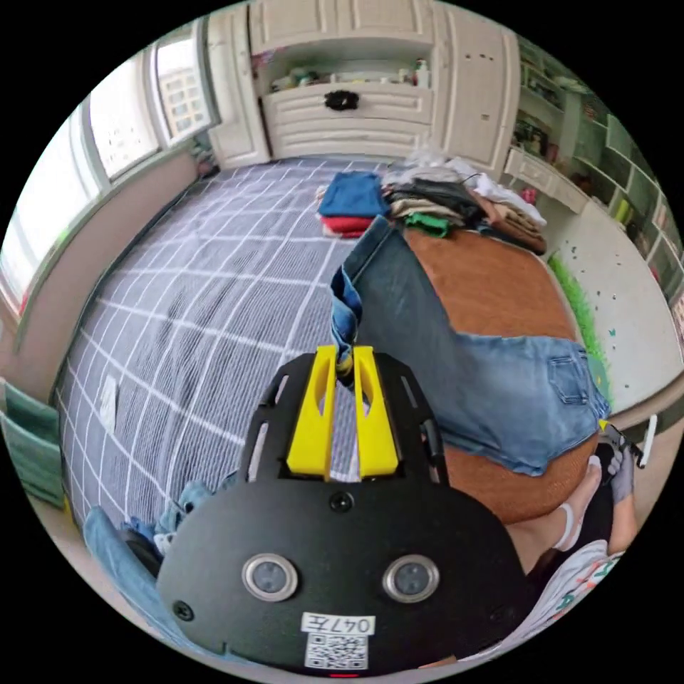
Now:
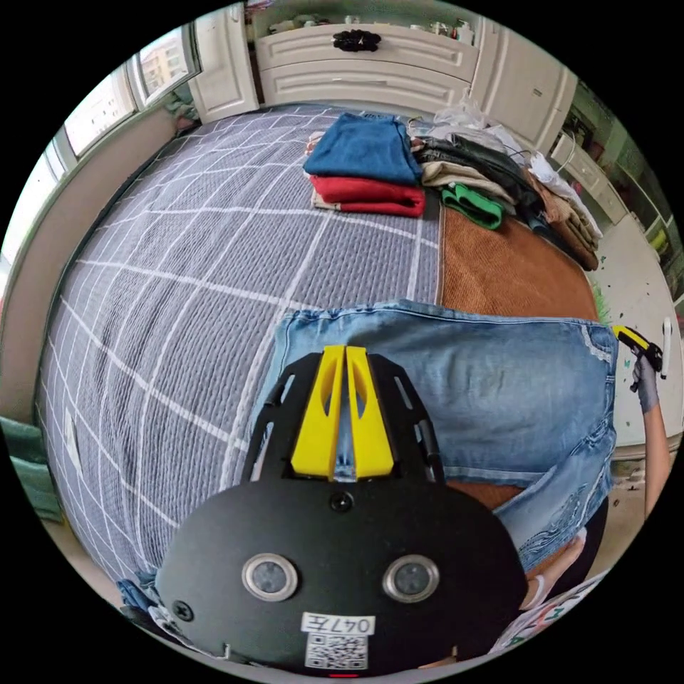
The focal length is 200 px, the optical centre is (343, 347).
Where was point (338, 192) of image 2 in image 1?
[340, 226]
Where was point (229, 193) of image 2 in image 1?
[265, 227]
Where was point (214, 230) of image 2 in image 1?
[259, 250]
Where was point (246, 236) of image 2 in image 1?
[283, 253]
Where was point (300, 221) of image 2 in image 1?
[318, 244]
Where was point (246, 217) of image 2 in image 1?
[281, 243]
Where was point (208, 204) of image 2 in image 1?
[250, 234]
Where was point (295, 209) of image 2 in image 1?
[313, 237]
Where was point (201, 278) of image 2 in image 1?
[257, 275]
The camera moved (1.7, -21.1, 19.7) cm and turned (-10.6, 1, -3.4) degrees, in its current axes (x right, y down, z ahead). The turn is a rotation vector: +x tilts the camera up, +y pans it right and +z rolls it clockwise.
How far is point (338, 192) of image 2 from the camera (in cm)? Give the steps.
Same point in image 1: (340, 226)
Lens distortion: too large to triangulate
Depth by eye ~ 34.9 cm
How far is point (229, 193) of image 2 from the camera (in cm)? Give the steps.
Same point in image 1: (265, 227)
Lens distortion: too large to triangulate
Depth by eye ~ 41.4 cm
